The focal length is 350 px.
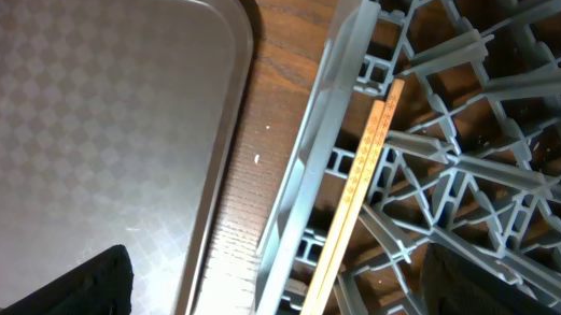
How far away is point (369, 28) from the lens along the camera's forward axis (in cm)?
15.5

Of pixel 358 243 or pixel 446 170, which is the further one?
pixel 358 243

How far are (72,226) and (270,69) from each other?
0.20 m

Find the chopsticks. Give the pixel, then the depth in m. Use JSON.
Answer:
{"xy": [365, 187], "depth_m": 0.239}

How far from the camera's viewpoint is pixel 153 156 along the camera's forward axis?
0.26 metres

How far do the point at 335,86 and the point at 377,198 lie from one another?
11.9cm

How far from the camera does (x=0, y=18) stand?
0.25 meters

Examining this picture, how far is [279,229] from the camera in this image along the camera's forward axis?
0.19 meters

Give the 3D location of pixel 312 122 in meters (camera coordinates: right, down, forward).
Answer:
(0.018, -0.020, 0.194)

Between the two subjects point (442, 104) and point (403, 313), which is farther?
point (403, 313)

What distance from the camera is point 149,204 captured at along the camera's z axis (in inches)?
10.46

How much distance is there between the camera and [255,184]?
0.26 m

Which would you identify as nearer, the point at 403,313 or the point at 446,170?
the point at 446,170

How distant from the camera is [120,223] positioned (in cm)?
26.8

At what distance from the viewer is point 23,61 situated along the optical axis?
0.26 meters

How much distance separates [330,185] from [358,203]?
0.03 m

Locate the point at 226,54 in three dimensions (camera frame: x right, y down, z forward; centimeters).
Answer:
(-4.0, -7.6, 25.3)

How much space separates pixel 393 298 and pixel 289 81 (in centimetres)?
18.1
